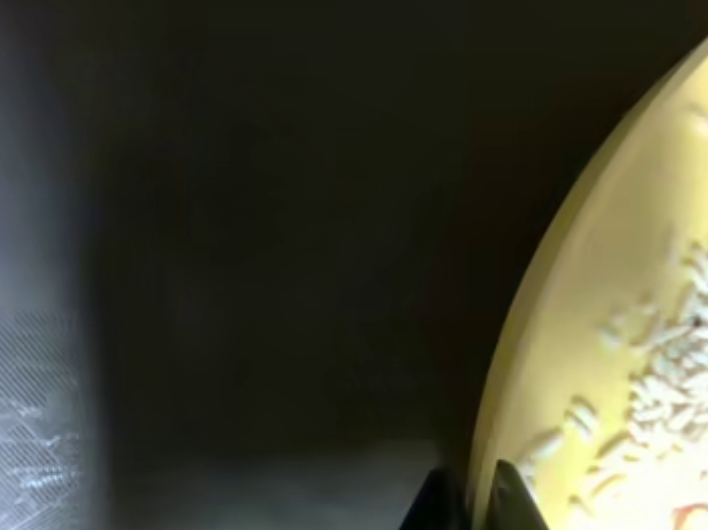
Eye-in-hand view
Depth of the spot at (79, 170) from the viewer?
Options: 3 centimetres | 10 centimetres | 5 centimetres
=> 10 centimetres
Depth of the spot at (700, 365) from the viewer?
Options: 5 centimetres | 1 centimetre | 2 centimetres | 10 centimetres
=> 10 centimetres
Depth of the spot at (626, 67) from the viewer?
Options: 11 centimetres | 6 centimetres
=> 11 centimetres
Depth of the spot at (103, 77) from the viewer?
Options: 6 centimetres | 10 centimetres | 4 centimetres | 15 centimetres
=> 10 centimetres
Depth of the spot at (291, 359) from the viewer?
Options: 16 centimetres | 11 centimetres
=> 11 centimetres
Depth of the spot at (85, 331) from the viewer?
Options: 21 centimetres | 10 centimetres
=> 10 centimetres
